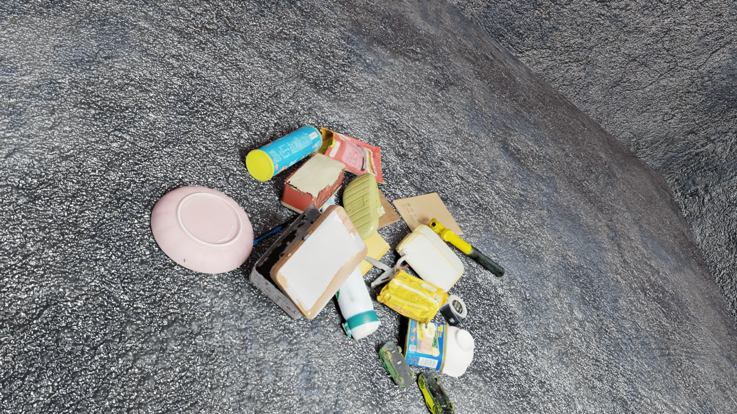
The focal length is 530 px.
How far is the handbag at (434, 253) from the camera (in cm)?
126.6
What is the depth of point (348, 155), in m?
1.345
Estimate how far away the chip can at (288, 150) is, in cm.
121.6
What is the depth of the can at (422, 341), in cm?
110.6
